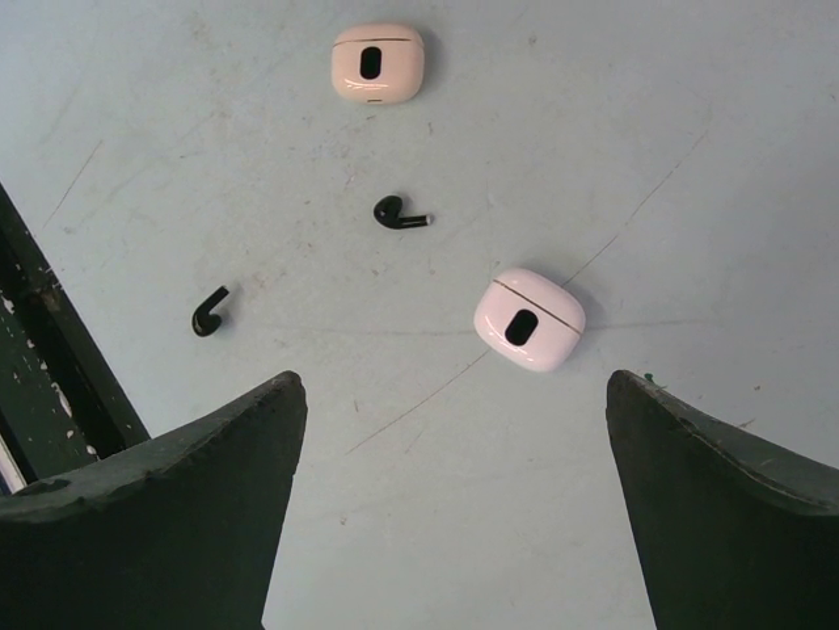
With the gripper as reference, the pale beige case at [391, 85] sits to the left.
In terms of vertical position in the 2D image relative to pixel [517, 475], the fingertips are further up.
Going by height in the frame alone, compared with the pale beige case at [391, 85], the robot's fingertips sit lower.
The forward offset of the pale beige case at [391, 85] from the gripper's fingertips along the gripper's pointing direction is 8.5 inches.
